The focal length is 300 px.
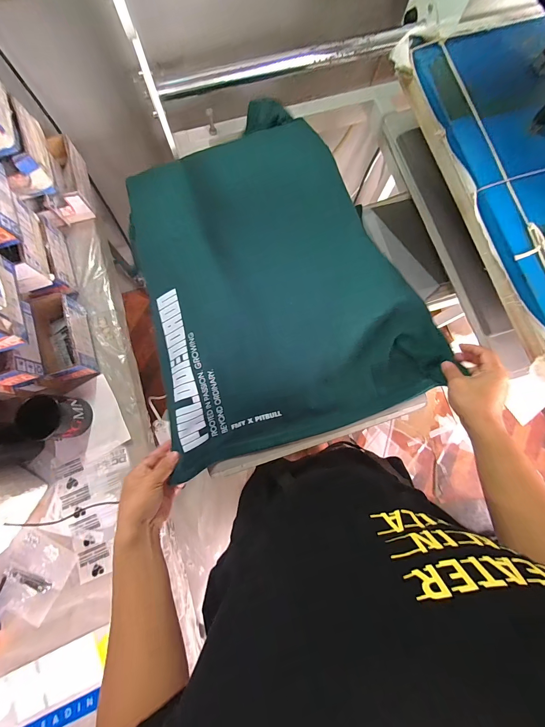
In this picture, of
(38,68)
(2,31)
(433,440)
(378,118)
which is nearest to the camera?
(2,31)

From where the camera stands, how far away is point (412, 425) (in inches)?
53.59

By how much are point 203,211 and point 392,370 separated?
419mm

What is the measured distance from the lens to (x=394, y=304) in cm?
52.9

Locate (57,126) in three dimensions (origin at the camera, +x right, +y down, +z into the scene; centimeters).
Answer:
(-47.7, -52.5, 66.1)

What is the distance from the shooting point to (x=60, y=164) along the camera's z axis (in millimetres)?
691

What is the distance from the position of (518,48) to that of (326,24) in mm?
425

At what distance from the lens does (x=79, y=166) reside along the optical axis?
2.195 ft

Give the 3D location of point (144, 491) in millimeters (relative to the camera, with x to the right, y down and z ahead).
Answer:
(-181, 181, 423)

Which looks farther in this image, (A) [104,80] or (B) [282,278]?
(A) [104,80]

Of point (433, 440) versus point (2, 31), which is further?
point (433, 440)

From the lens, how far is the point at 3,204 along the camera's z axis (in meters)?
0.490

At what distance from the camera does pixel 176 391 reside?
1.547 feet

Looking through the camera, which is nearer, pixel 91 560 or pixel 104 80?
pixel 91 560

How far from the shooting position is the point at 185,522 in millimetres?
768

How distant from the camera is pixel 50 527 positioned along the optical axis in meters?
0.581

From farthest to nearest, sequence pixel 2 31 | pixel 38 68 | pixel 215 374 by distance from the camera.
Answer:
1. pixel 38 68
2. pixel 2 31
3. pixel 215 374

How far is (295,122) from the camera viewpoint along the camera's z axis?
0.611m

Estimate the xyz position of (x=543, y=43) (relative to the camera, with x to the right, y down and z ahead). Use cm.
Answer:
(43.9, -51.6, 48.2)

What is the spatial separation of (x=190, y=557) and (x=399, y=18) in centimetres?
129.9

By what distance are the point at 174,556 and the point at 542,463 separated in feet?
5.445

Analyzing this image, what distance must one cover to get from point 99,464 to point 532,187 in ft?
2.950

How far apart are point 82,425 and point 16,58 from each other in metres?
0.709
